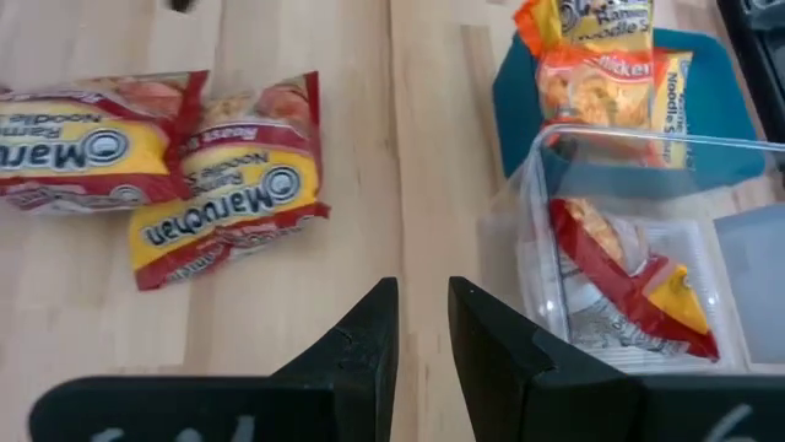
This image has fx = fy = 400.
Where's the dark red packet @ (626,276) relative to the claw, left or right?
A) right
B) left
=> A
if the hand moves 4.4 cm straight ahead, does it still fall short of the dark red packet @ (626,276)
A) No
B) Yes
=> B
